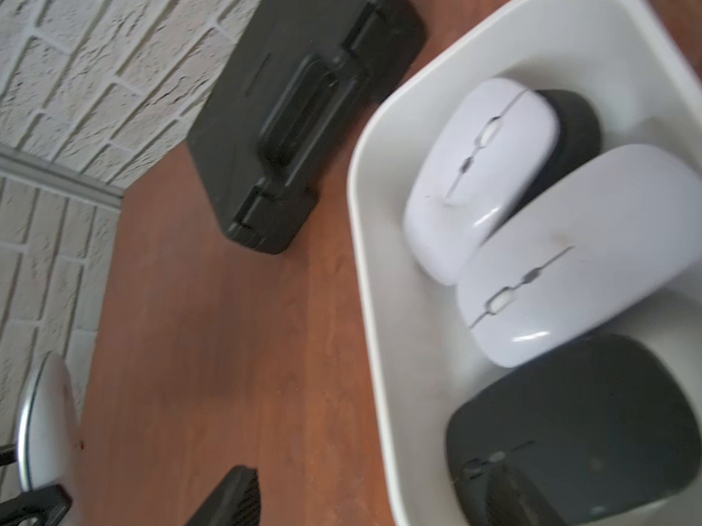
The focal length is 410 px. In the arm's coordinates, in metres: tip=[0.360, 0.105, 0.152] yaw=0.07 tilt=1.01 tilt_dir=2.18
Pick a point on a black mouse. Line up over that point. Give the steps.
Black mouse: pixel (580, 431)
Where the gripper would land: (376, 489)
Offset right in the picture ≈ 0.024 m
Offset up in the picture ≈ 0.010 m
Picture right, in the arm's axes = (cos(yaw), sin(yaw)) = (cos(0.07), sin(0.07)) = (0.998, 0.070)
Picture up, in the arm's axes = (-sin(yaw), cos(yaw)) = (-0.070, 0.998)
Move = offset right × picture right + offset up × picture up = 0.024 × (0.998, 0.070) + 0.010 × (-0.070, 0.998) = (0.023, 0.012) m
Goal = tip + move = (0.360, 0.105) + (0.023, 0.012) = (0.383, 0.117) m
Distance to move = √(0.023² + 0.012²) = 0.026 m
Lined up to begin with (within 0.02 m)? 0.026 ≥ 0.02, so no
